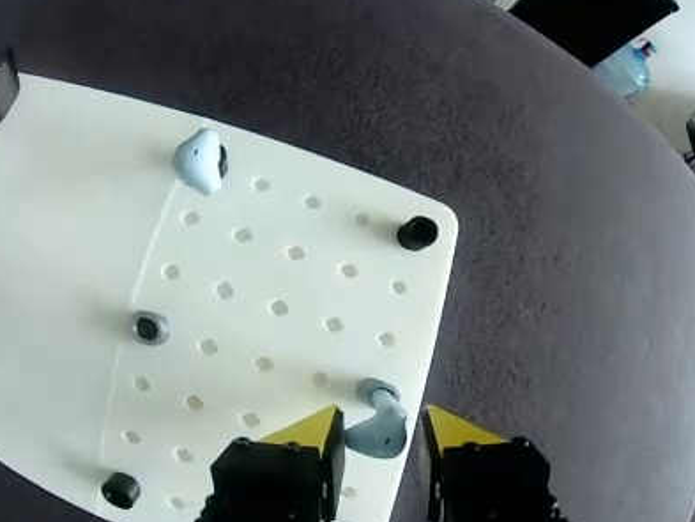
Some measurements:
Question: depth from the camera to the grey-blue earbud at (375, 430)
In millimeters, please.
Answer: 94 mm

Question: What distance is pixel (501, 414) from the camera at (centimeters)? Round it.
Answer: 15 cm

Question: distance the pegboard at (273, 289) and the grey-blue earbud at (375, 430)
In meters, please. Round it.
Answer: 0.06 m

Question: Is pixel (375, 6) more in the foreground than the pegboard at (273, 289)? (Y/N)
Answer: N

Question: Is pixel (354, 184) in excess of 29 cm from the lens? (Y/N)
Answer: N

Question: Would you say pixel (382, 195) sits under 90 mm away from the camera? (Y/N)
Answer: N

